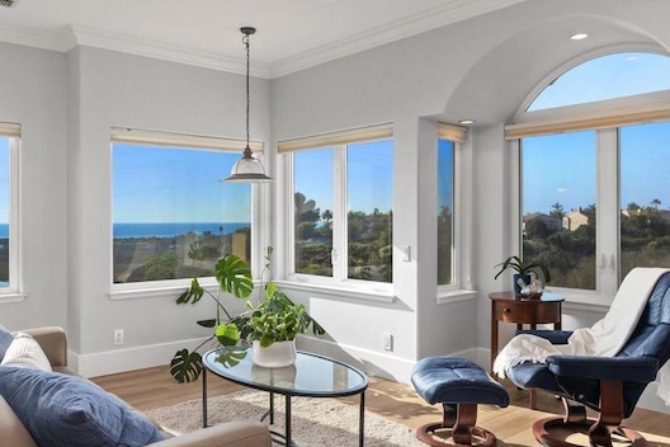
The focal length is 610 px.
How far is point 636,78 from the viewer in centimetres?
420

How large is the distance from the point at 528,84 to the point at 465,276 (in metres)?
1.61

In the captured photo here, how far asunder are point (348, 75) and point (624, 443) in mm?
3345

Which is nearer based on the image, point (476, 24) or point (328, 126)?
point (476, 24)

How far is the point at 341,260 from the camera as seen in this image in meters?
5.42

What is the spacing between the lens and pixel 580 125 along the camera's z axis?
4385 mm

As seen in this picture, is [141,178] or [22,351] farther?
[141,178]

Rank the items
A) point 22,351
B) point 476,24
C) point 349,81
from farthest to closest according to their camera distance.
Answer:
1. point 349,81
2. point 476,24
3. point 22,351

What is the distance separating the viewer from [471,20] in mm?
4225

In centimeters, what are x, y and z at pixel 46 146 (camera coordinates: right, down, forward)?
(-231, -62, 478)

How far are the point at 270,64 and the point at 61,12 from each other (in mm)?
1992

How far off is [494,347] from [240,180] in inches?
86.2

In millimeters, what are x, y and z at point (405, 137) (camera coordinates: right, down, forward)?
(540, -660, 4692)

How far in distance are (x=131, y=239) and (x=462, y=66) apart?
303 cm

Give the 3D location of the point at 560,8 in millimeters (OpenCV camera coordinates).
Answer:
(1364, -1305, 3728)

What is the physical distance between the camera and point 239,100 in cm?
563

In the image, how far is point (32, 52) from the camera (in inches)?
186

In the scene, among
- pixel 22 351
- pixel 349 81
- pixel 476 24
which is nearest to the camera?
pixel 22 351

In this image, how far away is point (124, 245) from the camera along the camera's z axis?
5.10 m

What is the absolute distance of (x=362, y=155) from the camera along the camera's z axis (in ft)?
17.2

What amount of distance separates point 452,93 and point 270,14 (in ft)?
4.65

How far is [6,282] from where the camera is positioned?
15.4 feet
